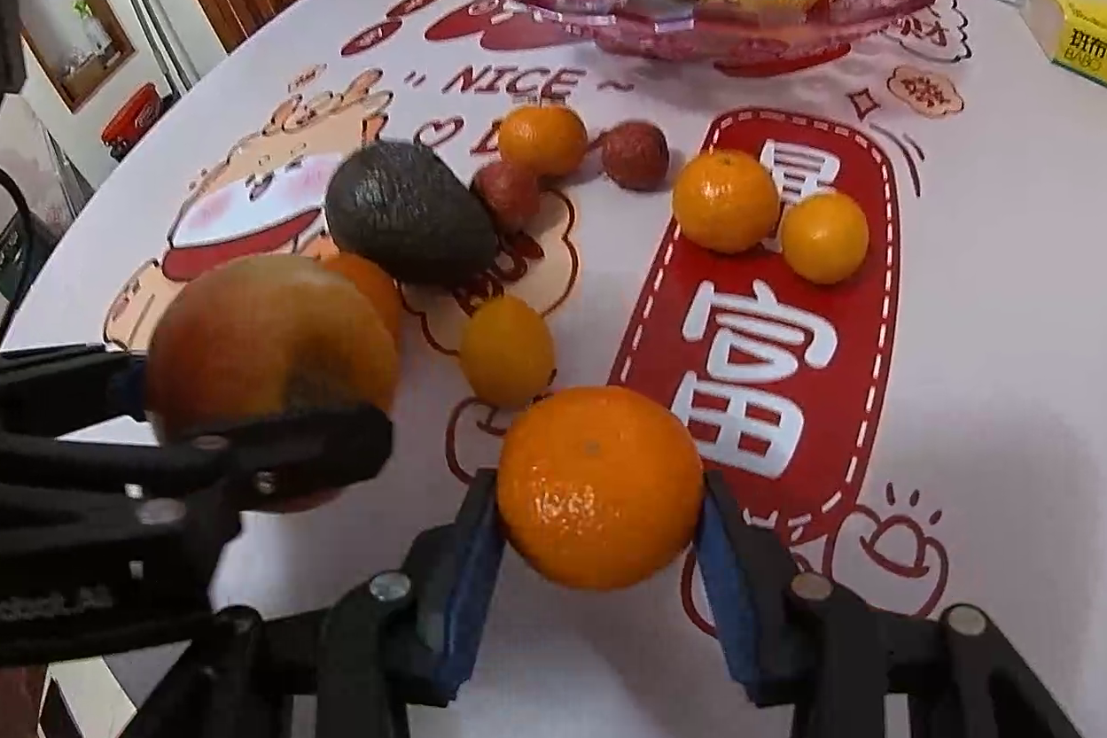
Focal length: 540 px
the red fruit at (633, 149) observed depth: 21 centimeters
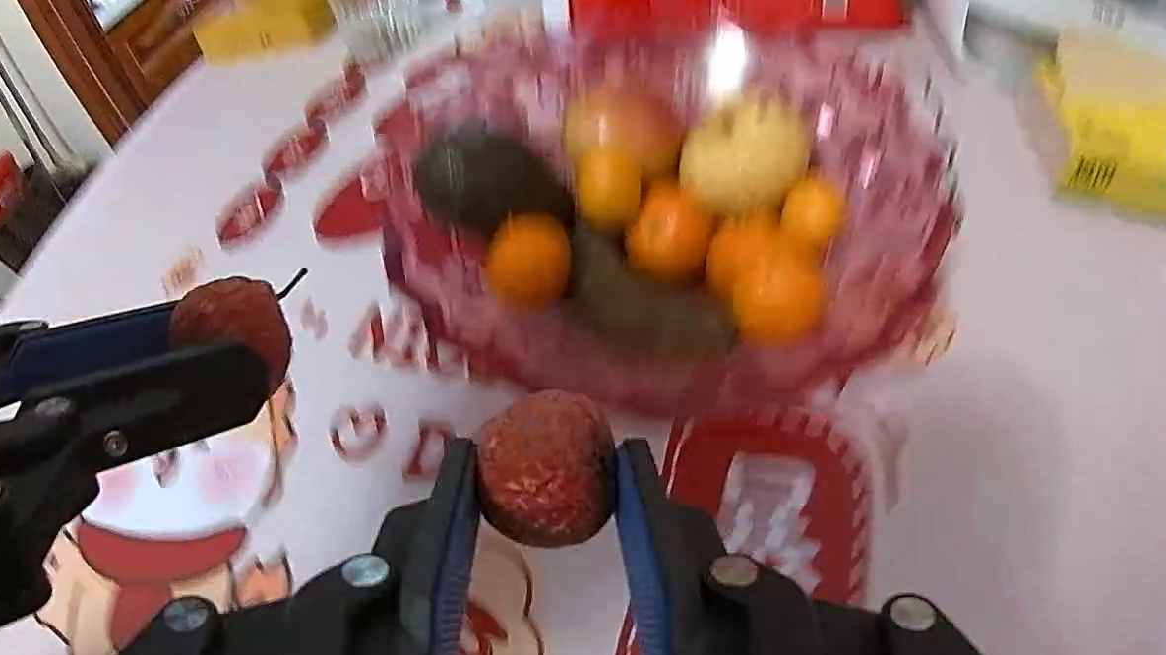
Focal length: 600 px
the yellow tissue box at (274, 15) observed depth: 54 centimeters
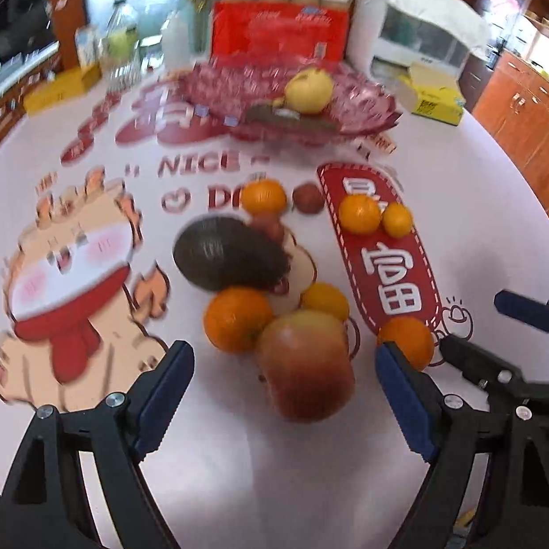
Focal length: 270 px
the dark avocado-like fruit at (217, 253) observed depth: 17 centimeters
